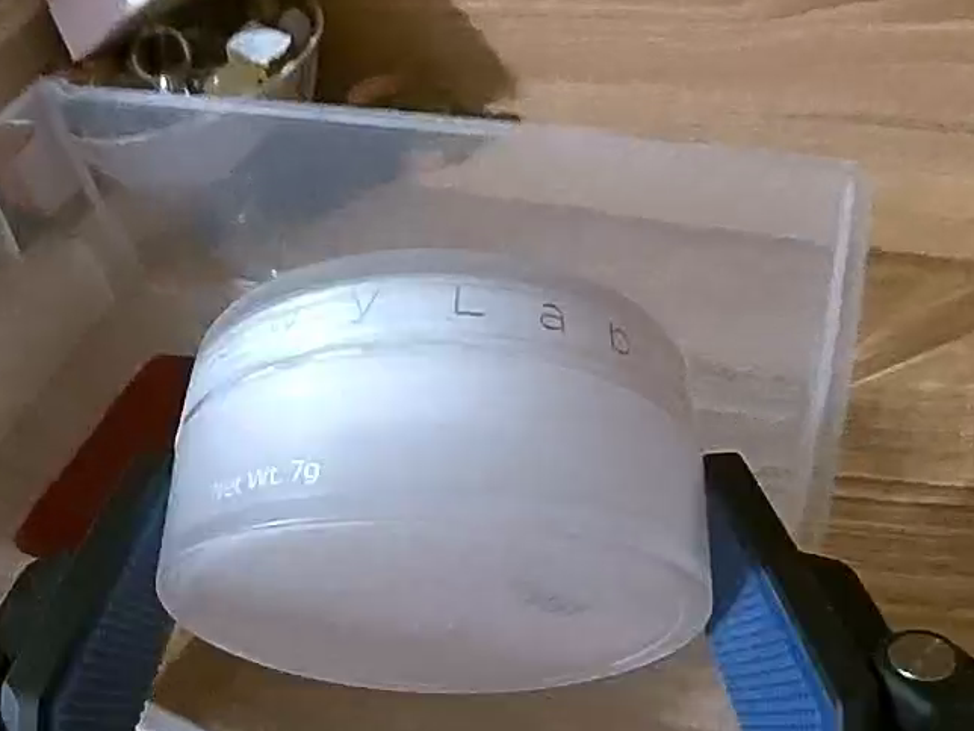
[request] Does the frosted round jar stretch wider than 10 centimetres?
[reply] No
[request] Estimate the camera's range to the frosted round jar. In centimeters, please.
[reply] 8.7
